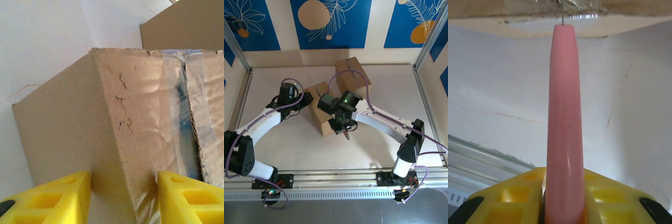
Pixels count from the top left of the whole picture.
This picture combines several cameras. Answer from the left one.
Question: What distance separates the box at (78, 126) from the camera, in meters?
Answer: 0.096 m from the camera.

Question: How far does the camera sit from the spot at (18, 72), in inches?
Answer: It's 7.9 in away.

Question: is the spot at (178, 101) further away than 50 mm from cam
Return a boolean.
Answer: True

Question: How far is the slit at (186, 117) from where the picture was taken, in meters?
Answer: Roughly 0.105 m from the viewpoint.

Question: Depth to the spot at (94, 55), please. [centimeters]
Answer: That's 7.6 cm.

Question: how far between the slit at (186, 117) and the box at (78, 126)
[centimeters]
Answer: I get 6.1 cm.

